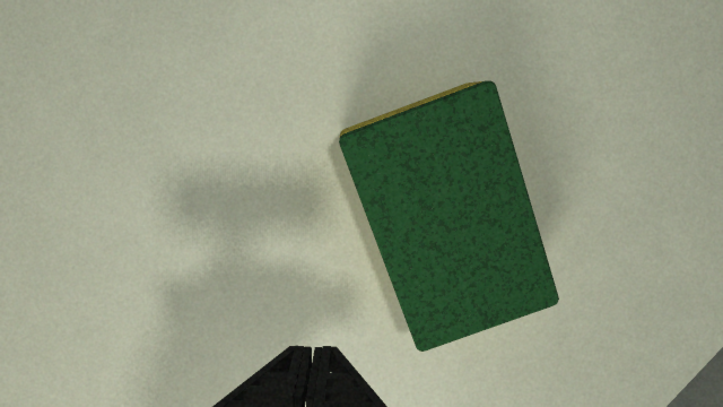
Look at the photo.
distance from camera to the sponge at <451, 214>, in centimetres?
It's about 21.7cm away.
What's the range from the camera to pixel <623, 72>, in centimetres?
24.3cm from the camera.
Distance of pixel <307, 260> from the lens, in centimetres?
That's 25.8cm.
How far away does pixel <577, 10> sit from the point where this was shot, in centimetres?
The depth is 23.6cm.
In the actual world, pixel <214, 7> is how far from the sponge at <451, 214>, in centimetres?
I'd say 14.7cm.
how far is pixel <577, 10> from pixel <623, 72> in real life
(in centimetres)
Somewhere around 3.9cm.
